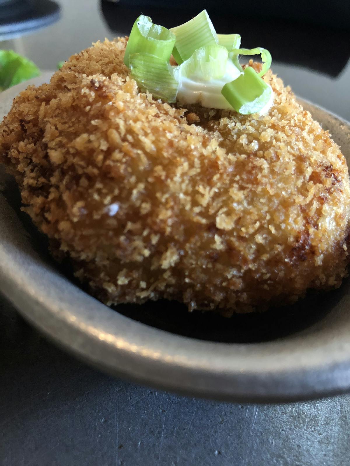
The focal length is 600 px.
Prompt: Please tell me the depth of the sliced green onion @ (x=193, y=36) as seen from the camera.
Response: 128 mm.

